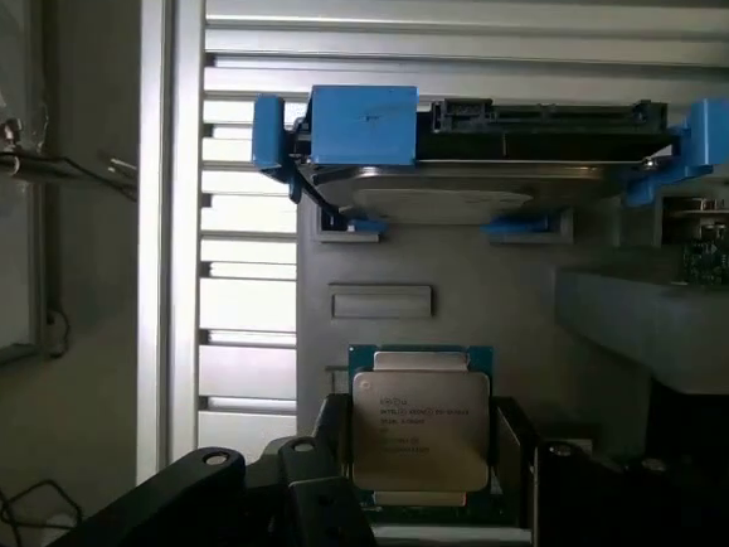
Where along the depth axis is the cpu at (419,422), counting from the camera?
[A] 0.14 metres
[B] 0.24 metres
A
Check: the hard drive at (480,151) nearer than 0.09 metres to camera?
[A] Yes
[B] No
B
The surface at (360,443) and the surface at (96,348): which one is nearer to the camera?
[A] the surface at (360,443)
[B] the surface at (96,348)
A
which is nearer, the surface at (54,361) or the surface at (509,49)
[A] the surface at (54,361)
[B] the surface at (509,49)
B
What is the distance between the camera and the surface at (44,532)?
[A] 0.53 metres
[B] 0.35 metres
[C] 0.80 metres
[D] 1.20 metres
D
